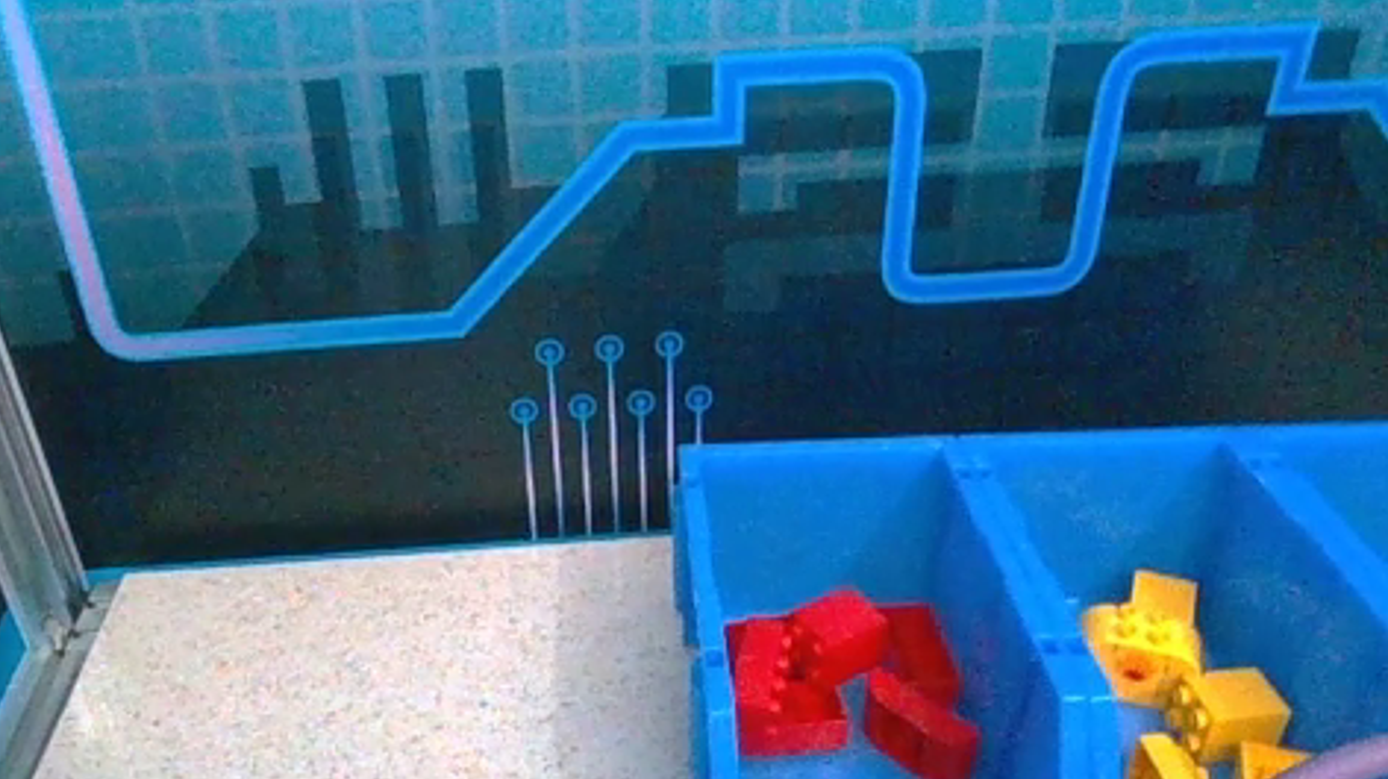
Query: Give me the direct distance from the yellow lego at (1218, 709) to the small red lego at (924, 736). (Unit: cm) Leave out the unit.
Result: 14
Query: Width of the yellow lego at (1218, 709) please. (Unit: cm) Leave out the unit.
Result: 4
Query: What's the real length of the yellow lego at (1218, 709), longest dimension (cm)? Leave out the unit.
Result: 5
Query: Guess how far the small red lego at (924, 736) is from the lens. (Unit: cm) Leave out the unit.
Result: 55
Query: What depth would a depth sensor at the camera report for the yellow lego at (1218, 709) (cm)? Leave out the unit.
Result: 55
